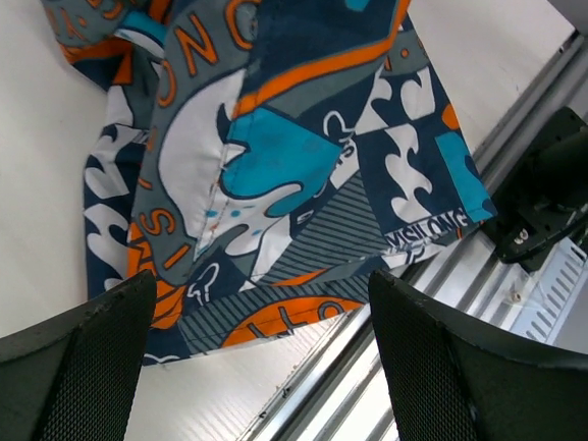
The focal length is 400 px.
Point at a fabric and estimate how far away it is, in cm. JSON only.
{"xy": [280, 156], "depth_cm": 20.4}
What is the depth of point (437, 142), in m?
0.32
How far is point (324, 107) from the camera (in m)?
0.20
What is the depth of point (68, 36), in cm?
24.9
